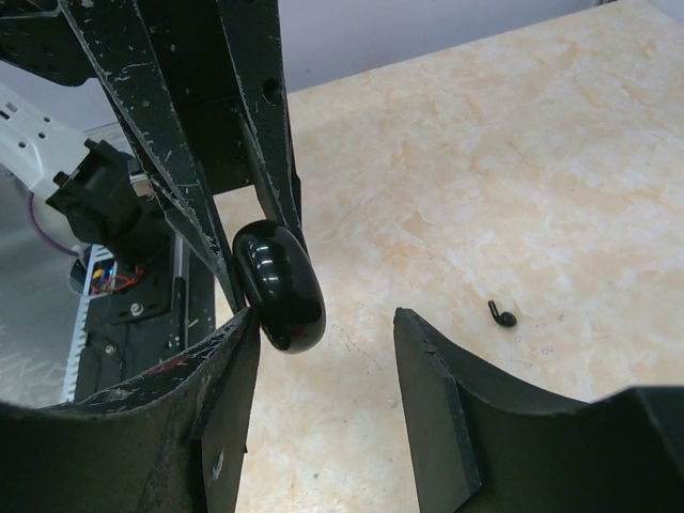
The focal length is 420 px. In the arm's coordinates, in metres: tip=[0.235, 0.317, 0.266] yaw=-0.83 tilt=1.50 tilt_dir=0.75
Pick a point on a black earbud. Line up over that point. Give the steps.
Black earbud: at (507, 320)
Where the gripper would land: (331, 316)
Error right in the image: about 0.127 m
Error up in the image: about 0.111 m
Image right, in the arm's axes = (cos(yaw), sin(yaw)) = (cos(-0.83), sin(-0.83)) = (0.675, -0.738)
Image up, in the arm's axes = (-sin(yaw), cos(yaw)) = (0.738, 0.675)
Move = error right * image right + error up * image up = 0.127 * (0.675, -0.738) + 0.111 * (0.738, 0.675) = (0.168, -0.019) m
New position = tip + move = (0.235, 0.317) + (0.168, -0.019) = (0.403, 0.298) m
Distance to move = sqrt(0.168^2 + (-0.019)^2) = 0.169 m
Already lined up (within 0.02 m)? 0.169 >= 0.02, so no
